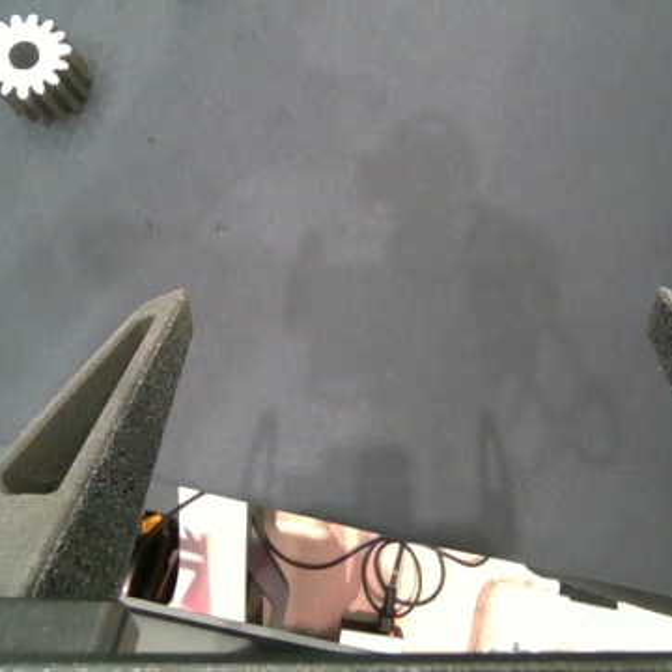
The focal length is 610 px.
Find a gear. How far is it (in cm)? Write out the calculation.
Position in the image: (30, 64)
Endpoints: (6, 102), (64, 39)
Apparent span = √((64 - 6)² + (102 - 39)²) = 86 px
Real span ≈ 4.0 cm
Distance from the camera = focal length × real span / apparent span = 610 × 4.0 / 86 = 28.4 cm
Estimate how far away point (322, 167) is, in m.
0.301
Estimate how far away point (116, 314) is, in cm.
28.7
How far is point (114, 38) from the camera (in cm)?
30.6
